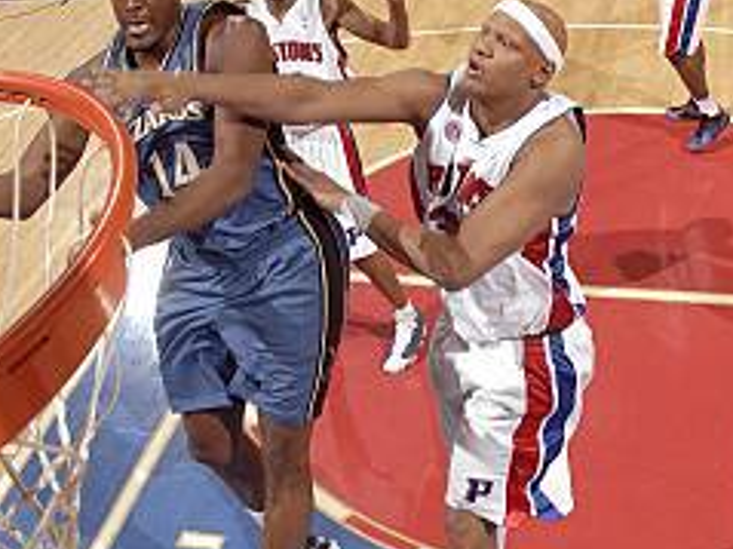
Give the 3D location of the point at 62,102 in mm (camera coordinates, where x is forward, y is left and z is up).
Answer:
(3504, 737, 423)

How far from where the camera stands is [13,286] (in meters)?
6.49

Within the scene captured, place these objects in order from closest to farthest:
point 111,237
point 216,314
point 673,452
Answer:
point 111,237
point 216,314
point 673,452

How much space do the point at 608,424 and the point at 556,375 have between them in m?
1.69

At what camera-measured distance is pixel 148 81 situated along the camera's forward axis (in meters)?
3.56

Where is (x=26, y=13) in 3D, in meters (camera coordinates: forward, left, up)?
(10.84, 2.54, 1.98)

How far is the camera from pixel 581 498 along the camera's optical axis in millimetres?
5284

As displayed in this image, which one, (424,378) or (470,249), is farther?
(424,378)

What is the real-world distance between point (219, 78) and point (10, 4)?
7.88 metres

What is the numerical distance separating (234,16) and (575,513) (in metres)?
2.37

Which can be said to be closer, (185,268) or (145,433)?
(185,268)

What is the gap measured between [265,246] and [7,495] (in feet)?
5.44

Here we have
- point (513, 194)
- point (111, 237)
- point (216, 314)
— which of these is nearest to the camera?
point (111, 237)

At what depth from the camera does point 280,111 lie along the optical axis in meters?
3.73

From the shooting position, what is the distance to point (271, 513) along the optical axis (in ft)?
14.7

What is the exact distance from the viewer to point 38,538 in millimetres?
3807

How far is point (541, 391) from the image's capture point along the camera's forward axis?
403cm

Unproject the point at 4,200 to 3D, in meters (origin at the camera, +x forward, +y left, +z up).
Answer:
(4.07, 1.02, 0.21)

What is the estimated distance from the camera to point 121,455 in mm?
5873

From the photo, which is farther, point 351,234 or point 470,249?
point 351,234

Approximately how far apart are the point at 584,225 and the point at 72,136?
375 centimetres

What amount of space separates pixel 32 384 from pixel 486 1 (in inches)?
316

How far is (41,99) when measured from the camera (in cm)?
351
